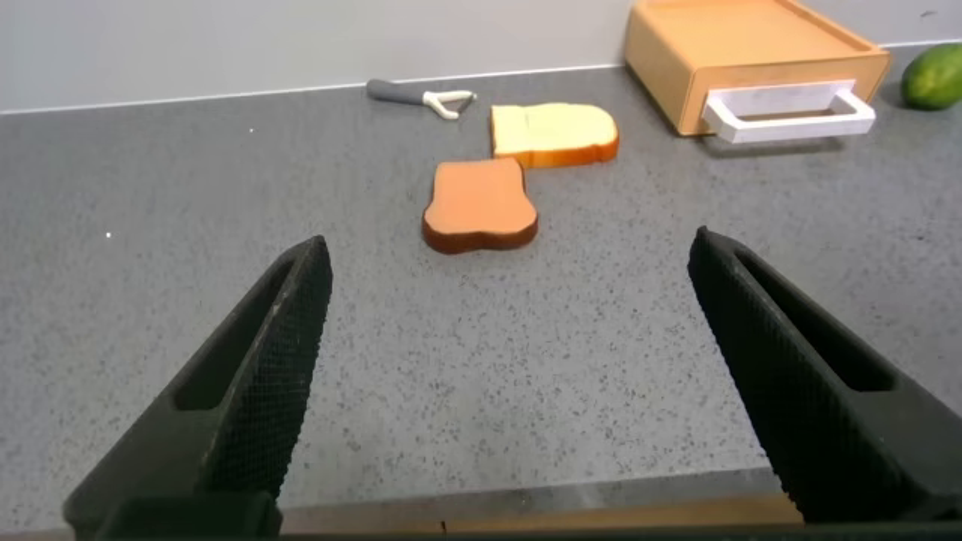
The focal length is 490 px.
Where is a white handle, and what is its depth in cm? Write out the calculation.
Location: (813, 96)
Opposite edges: (704, 117), (870, 106)
Size in pixels = sqrt((870 - 704)^2 + (117 - 106)^2) = 166 px
Real size ≈ 15.5 cm
Depth = focal length * real size / size in pixels = 490 * 15.5 / 166 = 45.8 cm
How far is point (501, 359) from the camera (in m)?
0.332
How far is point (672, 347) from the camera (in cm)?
33.1
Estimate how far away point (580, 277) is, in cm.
38.4
